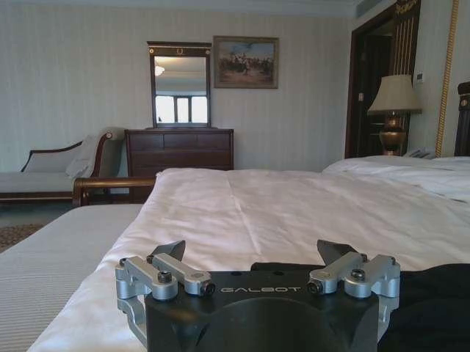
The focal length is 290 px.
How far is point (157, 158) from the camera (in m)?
3.100
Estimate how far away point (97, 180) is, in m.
1.667
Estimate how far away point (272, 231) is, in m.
0.645
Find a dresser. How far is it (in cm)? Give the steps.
Location: (178, 151)
Edge pixels: (127, 153), (232, 149)
Size in pixels = √((232 - 127)² + (153 - 149)²) = 105 px
True size ≈ 112.4 cm
Distance from the camera = focal length · true size / size in pixels = 290 · 112.4 / 105 = 310.4 cm
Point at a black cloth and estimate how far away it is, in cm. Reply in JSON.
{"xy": [434, 293], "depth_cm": 38.7}
